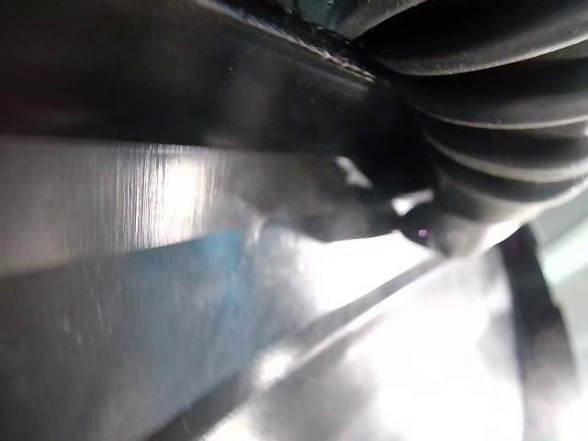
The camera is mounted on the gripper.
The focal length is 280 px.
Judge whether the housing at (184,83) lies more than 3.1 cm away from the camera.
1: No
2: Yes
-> 2
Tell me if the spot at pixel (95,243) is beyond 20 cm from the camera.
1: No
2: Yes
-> 1
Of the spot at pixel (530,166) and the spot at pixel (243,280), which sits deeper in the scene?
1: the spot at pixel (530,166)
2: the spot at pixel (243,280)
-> 2
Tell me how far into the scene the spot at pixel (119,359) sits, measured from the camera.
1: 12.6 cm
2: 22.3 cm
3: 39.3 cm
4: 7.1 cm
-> 4
